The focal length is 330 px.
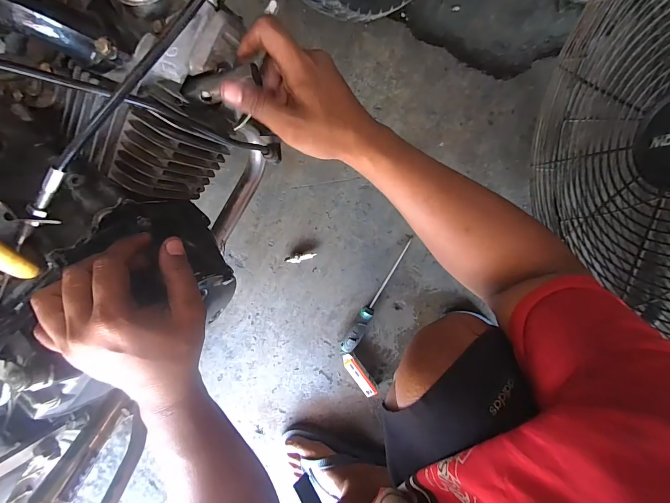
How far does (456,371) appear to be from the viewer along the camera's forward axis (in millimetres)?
235

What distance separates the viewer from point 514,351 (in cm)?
25.1

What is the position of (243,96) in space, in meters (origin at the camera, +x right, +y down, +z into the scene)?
(-0.072, -0.121, 0.257)

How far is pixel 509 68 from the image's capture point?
0.545 metres

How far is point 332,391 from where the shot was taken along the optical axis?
64.6cm

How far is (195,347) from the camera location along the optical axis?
0.861 feet

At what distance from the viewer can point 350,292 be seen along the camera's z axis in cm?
61.3

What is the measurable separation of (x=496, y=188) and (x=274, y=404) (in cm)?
59.3

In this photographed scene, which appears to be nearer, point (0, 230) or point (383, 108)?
point (0, 230)

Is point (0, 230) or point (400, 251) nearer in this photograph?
point (0, 230)

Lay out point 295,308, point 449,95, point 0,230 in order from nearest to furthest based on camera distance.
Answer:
point 0,230 → point 449,95 → point 295,308

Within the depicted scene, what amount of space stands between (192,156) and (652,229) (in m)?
0.440

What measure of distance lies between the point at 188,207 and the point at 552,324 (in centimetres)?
35.3

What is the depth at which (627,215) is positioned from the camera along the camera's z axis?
1.085 ft

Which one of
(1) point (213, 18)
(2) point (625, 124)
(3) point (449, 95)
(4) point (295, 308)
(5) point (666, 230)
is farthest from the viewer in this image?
(4) point (295, 308)

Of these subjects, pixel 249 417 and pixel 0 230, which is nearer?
pixel 0 230

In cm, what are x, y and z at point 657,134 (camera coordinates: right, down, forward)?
(29.1, -10.6, 29.5)

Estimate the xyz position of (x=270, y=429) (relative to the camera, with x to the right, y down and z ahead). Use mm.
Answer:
(-134, 368, 676)

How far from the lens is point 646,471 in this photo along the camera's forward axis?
5.65 inches

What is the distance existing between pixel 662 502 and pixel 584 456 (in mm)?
28

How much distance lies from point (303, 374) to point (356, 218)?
327 mm

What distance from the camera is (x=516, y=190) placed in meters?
0.557

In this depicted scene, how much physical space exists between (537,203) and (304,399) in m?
0.542
